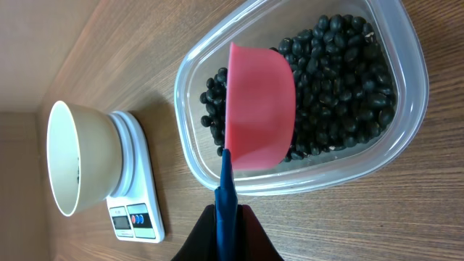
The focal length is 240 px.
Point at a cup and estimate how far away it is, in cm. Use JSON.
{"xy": [84, 155], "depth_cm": 29.0}
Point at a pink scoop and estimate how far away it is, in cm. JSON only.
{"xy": [259, 104], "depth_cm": 11.1}
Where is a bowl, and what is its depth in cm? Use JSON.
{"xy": [266, 21], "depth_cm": 15.6}
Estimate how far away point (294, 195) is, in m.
0.212
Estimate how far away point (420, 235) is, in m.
0.154
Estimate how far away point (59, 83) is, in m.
0.693
